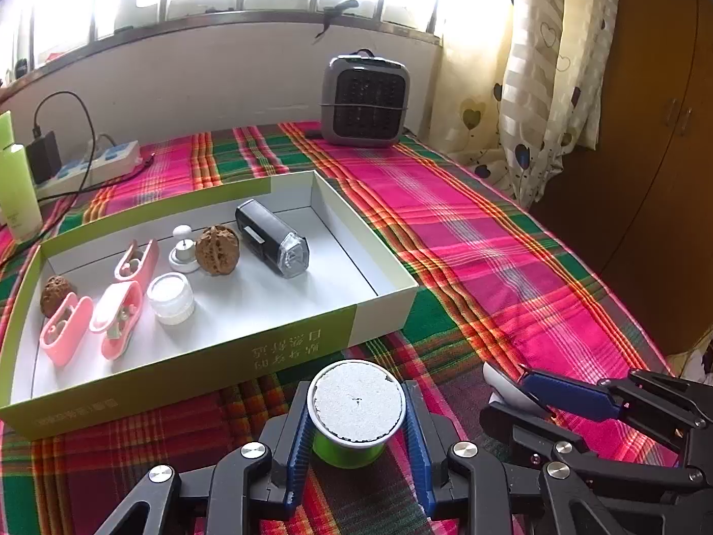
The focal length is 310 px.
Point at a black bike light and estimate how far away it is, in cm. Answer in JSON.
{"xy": [271, 238], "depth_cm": 18.5}
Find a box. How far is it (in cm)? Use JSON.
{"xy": [237, 323], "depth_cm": 16.9}
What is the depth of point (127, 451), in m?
0.11
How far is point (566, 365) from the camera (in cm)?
18.0
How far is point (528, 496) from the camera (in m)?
0.06
